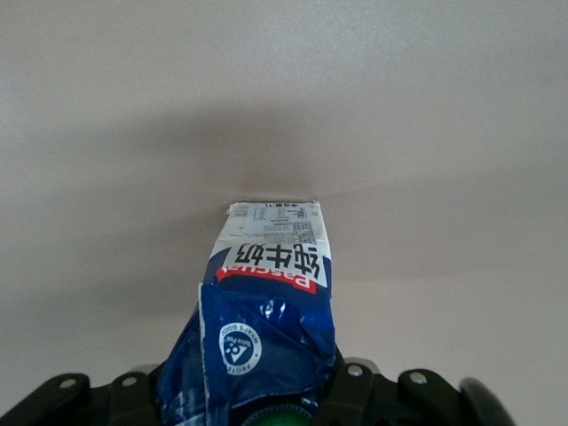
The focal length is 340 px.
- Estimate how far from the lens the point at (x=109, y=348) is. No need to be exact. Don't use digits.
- Thirty-three centimetres
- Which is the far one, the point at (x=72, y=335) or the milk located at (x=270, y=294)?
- The point at (x=72, y=335)
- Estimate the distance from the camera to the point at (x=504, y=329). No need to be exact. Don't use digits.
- Thirty-four centimetres
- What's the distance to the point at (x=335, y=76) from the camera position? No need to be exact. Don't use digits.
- Twenty-five centimetres
